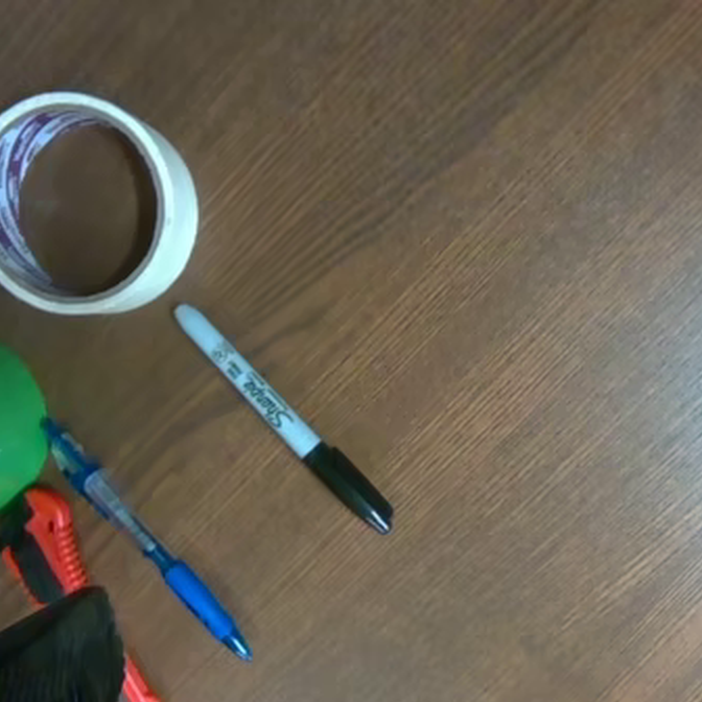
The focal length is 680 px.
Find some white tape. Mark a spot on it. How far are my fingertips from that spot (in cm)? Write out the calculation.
Where the fingertips would meet: at (446, 623), depth ≈ 9.5 cm
White tape: at (57, 113), depth ≈ 28.3 cm
Forward = object depth − fingertip depth = 28.3 − 9.5 = 18.8 cm
Right of the fingertips ≈ -16.4 cm
Down from the fingertips ≈ -14.5 cm
Distance = √(forward² + right² + down²) = √(18.8² + (-16.4)² + (-14.5)²) = 28.9 cm
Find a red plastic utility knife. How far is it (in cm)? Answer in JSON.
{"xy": [32, 523], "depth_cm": 31.1}
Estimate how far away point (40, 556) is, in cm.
31.1
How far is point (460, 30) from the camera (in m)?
0.291
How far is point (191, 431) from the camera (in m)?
0.313
